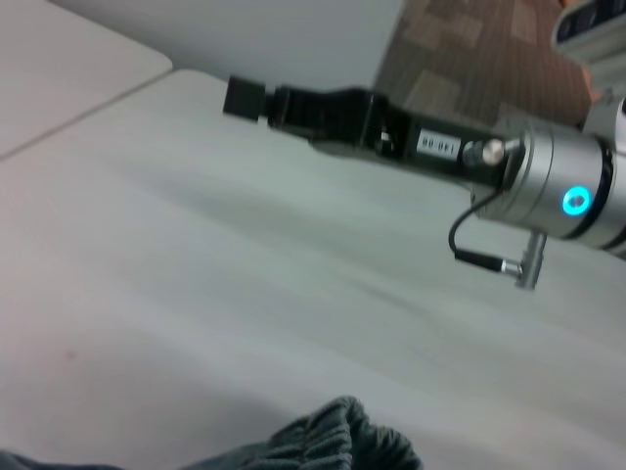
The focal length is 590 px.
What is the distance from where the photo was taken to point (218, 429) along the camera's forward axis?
0.31 metres

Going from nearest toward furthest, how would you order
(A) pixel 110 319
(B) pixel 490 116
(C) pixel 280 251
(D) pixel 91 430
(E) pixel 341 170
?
(D) pixel 91 430 → (A) pixel 110 319 → (C) pixel 280 251 → (E) pixel 341 170 → (B) pixel 490 116

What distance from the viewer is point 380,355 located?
0.39 meters

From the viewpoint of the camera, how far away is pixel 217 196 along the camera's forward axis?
18.91 inches

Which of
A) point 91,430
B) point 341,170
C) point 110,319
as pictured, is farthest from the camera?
point 341,170

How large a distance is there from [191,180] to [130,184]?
0.162 feet

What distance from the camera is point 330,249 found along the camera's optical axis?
1.537ft

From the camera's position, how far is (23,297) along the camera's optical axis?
34.4 centimetres

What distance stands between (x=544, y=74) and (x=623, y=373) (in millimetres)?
3735

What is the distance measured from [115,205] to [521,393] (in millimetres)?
311

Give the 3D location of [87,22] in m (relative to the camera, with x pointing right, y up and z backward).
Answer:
(-0.244, 0.241, -0.671)

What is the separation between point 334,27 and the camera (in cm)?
62.1

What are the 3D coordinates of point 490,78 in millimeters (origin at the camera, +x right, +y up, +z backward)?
(1037, 898, -3384)

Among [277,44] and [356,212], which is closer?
[356,212]

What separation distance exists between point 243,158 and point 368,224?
0.424 ft

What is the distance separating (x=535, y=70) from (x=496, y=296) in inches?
146.21

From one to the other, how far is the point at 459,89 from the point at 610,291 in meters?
2.72

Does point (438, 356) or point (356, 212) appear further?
point (356, 212)

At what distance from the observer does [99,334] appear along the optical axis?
1.110 ft

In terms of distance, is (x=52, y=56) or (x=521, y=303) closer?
(x=521, y=303)

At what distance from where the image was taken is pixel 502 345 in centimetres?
43.7

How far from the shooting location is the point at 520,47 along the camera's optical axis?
416.0cm

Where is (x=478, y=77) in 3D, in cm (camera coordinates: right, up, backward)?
(95.8, 89.1, -333.7)
